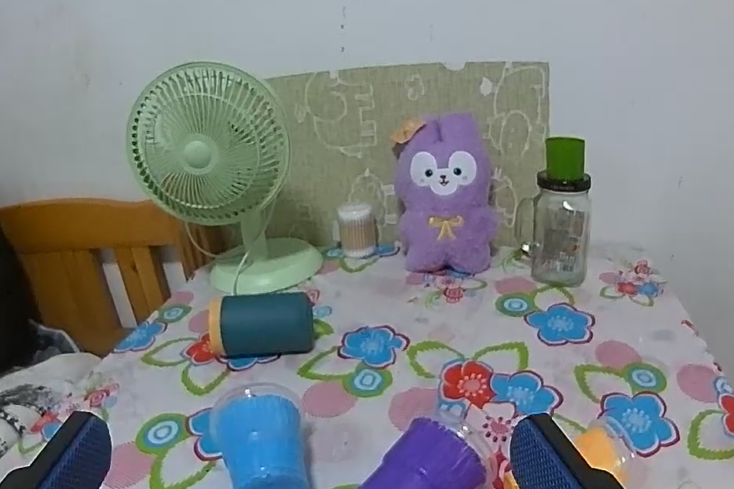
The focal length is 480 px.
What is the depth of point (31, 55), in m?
0.803
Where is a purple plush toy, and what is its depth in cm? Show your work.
Location: (446, 168)
Edges: (401, 199), (488, 191)
Size in pixels = sqrt((488 - 401)**2 + (199 - 191)**2) = 87 px
Physical size ~ 12.2 cm
Distance = focal length * physical size / size in pixels = 480 * 12.2 / 87 = 67.3 cm
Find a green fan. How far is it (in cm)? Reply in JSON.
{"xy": [206, 133], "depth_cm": 55.6}
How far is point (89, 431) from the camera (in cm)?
9.7
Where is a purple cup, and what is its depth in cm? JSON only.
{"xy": [429, 473], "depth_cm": 27.5}
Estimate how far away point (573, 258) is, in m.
0.544
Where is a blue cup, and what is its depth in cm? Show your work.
Location: (254, 423)
Edges: (222, 455), (303, 444)
Size in pixels = sqrt((303 - 222)**2 + (455 - 444)**2) = 82 px
Physical size ~ 5.9 cm
Distance = focal length * physical size / size in pixels = 480 * 5.9 / 82 = 34.5 cm
